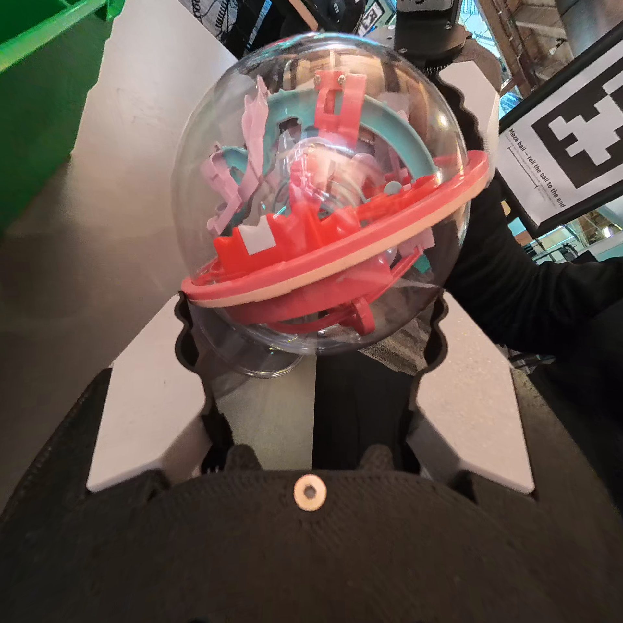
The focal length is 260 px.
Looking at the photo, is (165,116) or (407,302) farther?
(165,116)

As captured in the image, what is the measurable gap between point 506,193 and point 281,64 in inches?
24.91

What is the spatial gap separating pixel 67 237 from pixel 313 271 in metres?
0.165

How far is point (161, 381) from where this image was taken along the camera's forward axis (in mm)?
77

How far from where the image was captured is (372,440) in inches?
11.23

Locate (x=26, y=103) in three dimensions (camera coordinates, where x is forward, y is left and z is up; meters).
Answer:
(0.091, 0.099, 0.072)

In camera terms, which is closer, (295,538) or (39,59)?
(295,538)

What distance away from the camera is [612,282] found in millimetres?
330

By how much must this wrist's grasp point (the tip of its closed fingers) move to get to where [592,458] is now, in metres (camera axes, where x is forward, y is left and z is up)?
(0.070, -0.239, -0.141)

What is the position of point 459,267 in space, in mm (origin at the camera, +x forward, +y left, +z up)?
(349, -197, 58)

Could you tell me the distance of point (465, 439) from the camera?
0.203ft

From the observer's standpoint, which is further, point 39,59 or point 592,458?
point 592,458

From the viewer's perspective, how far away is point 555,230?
15.930 feet

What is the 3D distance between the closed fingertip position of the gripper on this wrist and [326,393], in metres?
0.153

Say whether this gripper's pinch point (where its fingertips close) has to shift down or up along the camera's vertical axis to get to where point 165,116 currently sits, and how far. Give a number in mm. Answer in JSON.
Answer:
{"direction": "up", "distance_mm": 184}

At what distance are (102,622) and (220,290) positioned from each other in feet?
0.257

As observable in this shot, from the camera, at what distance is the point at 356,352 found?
37.9 cm

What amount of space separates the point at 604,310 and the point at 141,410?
47.2cm

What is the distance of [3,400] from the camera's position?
4.27 inches

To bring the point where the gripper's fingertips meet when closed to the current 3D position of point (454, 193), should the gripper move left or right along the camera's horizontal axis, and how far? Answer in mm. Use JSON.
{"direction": "right", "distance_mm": 48}

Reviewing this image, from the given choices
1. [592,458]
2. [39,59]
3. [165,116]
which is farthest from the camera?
[165,116]

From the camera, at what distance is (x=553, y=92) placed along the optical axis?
0.480 metres

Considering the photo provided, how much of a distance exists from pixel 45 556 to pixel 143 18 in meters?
0.529

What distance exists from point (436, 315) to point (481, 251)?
0.916ft

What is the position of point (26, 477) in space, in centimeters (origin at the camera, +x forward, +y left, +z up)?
(5.5, 6.0, -3.5)

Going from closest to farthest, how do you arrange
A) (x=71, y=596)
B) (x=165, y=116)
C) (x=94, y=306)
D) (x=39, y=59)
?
(x=71, y=596) < (x=39, y=59) < (x=94, y=306) < (x=165, y=116)

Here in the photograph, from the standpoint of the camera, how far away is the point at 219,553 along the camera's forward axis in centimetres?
4.2
